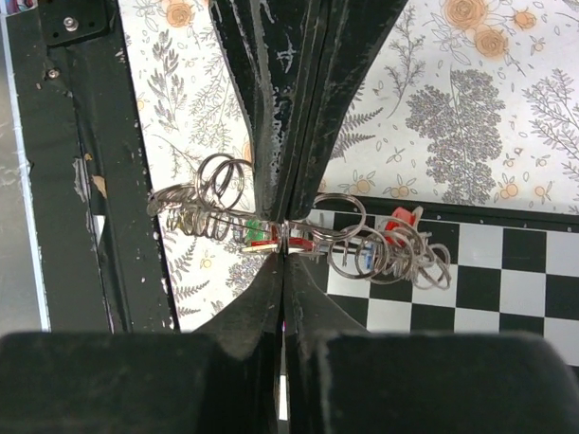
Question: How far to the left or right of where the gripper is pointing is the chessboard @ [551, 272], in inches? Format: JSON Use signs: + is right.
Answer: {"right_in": 9}

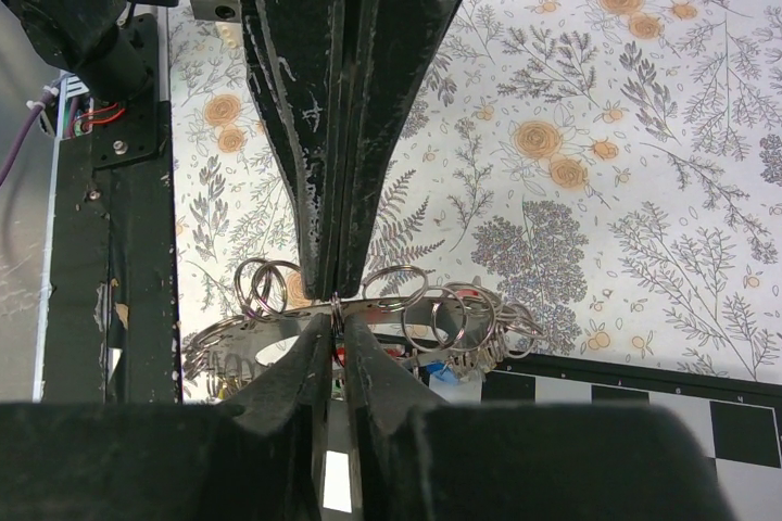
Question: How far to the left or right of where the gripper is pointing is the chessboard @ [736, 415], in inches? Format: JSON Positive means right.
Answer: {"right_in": 10}

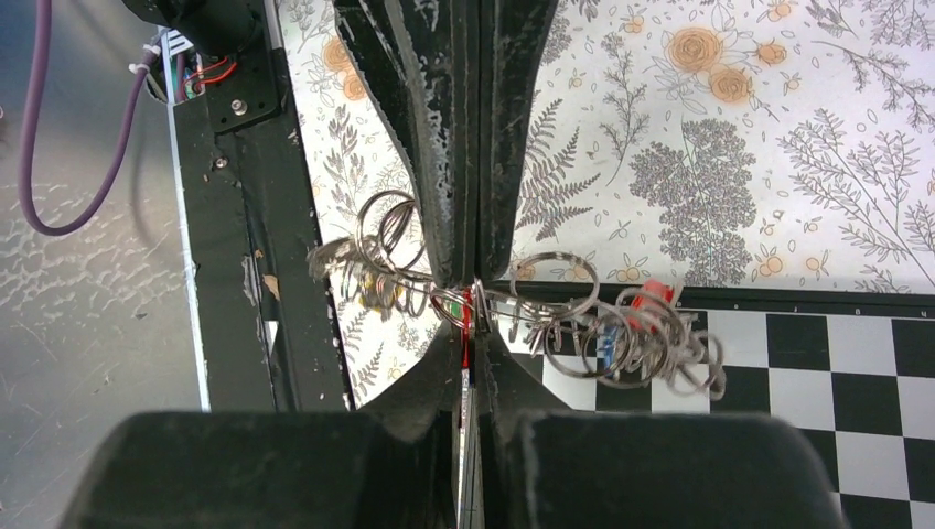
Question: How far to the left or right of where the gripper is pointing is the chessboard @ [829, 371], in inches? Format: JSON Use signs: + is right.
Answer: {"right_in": 9}

